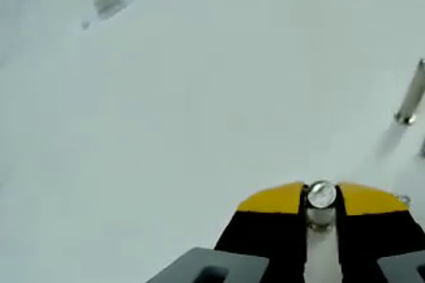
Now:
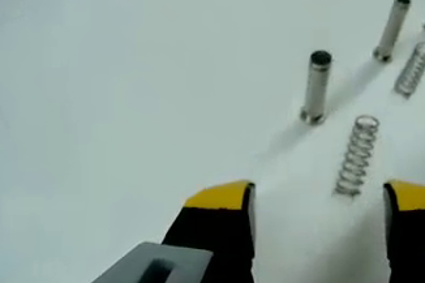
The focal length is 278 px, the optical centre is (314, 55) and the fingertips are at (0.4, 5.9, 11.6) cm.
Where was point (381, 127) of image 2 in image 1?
[411, 195]
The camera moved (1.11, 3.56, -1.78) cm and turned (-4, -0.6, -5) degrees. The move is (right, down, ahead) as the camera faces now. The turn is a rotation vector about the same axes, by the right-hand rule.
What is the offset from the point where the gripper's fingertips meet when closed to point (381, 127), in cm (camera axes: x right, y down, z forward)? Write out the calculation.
Same point in image 1: (411, 195)
Lens distortion: too large to triangulate
Depth by eye ~ 17.8 cm
Right of the camera ~ 4.5 cm
Down from the camera ~ 4.8 cm
From the fingertips = (right, down, depth) - fingertips = (4.5, 4.8, 17.8) - (0.4, 5.9, 11.6) = (4.1, -1.1, 6.2) cm
Between the fingers? no
